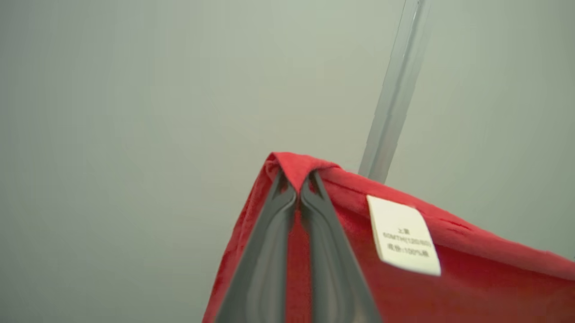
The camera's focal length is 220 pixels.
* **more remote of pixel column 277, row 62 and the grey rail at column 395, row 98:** The grey rail at column 395, row 98
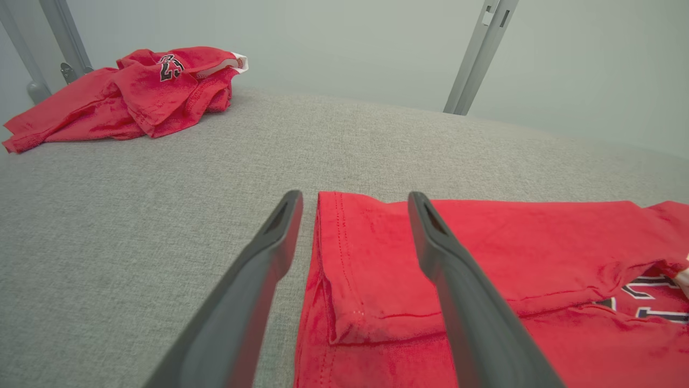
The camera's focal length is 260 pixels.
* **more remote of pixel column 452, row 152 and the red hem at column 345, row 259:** Pixel column 452, row 152
